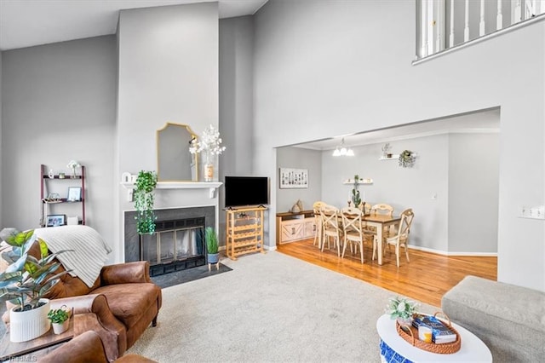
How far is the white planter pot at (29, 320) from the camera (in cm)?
134.5
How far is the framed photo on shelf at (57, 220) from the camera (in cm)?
383.7
